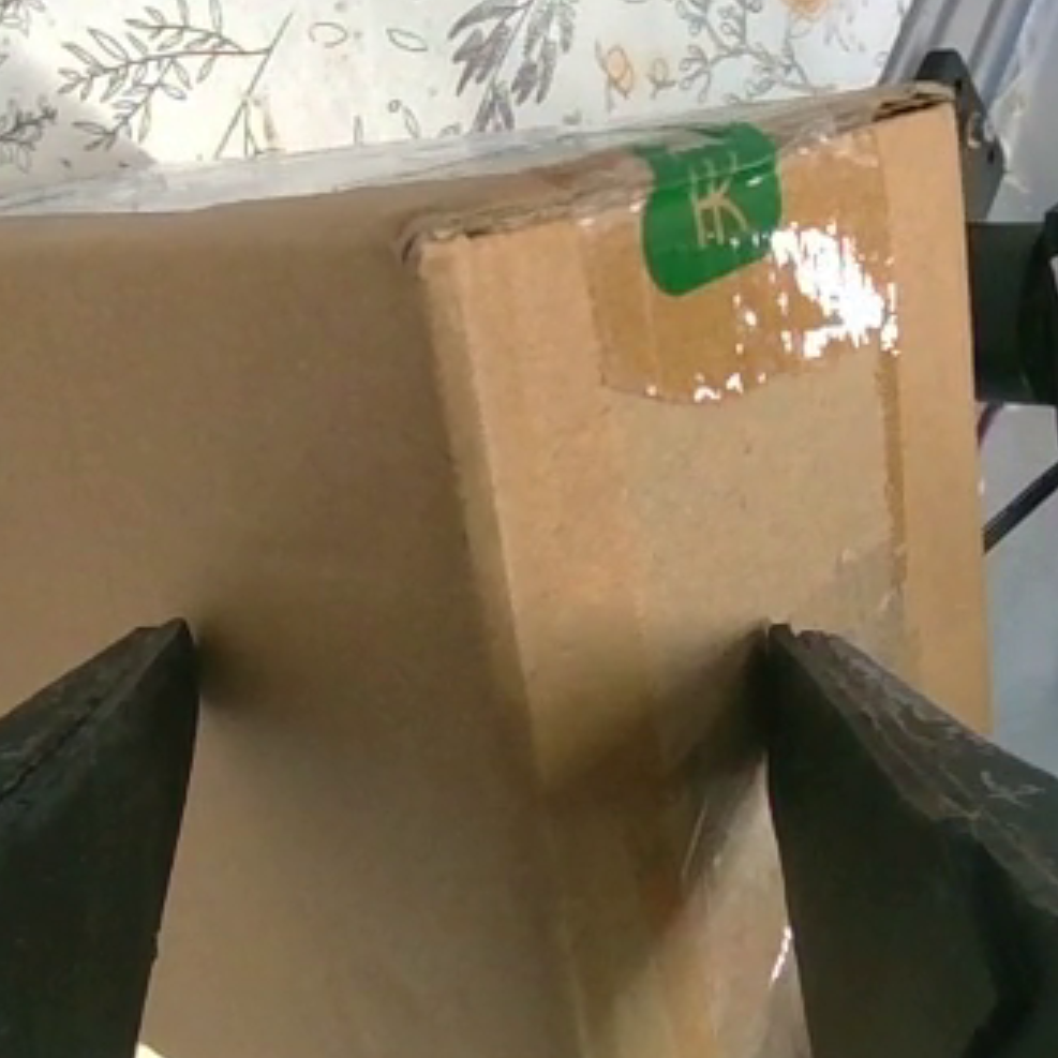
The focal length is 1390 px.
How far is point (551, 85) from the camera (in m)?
0.375
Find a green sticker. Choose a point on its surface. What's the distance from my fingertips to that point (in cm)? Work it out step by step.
Where the fingertips would meet: pixel (491, 665), depth ≈ 14.9 cm
Green sticker: pixel (709, 220), depth ≈ 13.1 cm
Ahead = object depth − fingertip depth = 13.1 − 14.9 = -1.8 cm
Right of the fingertips ≈ 2.1 cm
Down from the fingertips ≈ -4.4 cm
Straight-line distance = √(ahead² + right² + down²) = √((-1.8)² + 2.1² + (-4.4)²) = 5.2 cm
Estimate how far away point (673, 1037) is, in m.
0.139
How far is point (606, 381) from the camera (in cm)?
12.3
